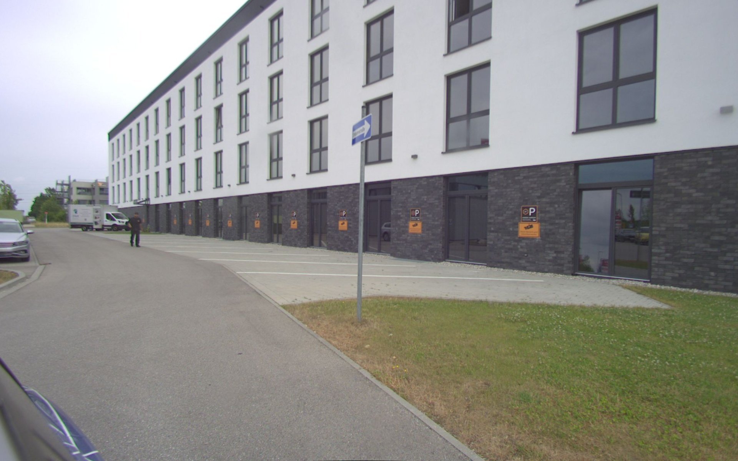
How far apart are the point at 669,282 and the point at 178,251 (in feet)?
61.7

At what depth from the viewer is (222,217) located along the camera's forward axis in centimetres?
2671

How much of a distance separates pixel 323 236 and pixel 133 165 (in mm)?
39429

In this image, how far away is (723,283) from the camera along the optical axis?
7.80 meters

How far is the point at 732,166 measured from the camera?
25.0 feet

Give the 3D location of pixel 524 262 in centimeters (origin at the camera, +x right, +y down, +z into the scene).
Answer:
(454, 90, 1079)

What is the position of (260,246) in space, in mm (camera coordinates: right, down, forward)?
(-5990, 994, 22231)

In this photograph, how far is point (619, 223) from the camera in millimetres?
9421

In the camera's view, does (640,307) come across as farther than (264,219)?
No

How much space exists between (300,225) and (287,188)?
92.6 inches

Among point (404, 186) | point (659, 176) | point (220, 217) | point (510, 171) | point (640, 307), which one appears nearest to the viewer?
point (640, 307)

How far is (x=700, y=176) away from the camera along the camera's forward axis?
7.99 meters

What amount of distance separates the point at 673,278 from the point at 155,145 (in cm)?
4390

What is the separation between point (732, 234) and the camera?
25.0 ft

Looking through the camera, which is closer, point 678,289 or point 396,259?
point 678,289

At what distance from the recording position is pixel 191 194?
31.6 meters

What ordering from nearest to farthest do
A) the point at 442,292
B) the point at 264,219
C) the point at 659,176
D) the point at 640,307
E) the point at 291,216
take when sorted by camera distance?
1. the point at 640,307
2. the point at 442,292
3. the point at 659,176
4. the point at 291,216
5. the point at 264,219

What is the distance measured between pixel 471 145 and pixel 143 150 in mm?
42386

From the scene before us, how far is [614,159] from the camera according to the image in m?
9.25

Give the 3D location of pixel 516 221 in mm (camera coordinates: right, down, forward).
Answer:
(4354, -226, 10929)

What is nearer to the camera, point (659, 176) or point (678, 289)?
point (678, 289)

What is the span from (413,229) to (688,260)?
7635mm

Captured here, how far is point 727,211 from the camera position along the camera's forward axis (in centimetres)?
770
